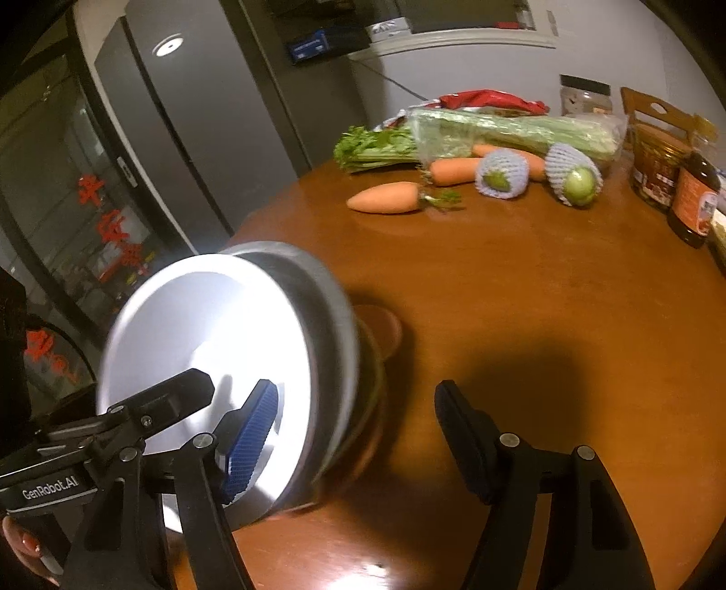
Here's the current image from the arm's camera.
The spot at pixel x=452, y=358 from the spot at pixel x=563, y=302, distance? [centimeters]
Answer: It's about 9.2 centimeters.
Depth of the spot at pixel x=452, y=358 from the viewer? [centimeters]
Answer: The camera is 15.9 centimeters from the spot at pixel x=452, y=358.
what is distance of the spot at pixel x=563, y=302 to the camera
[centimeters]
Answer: Roughly 15.6 centimeters from the viewpoint.
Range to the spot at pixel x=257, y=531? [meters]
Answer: Its depth is about 0.115 meters.
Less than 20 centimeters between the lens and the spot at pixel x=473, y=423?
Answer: Yes.
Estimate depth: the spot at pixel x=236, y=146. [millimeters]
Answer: Depth: 732 millimeters.
